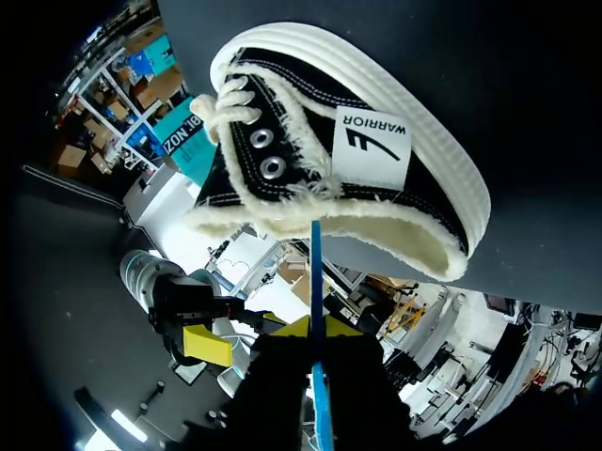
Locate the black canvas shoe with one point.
<428, 201>

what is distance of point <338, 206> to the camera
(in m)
0.078 m

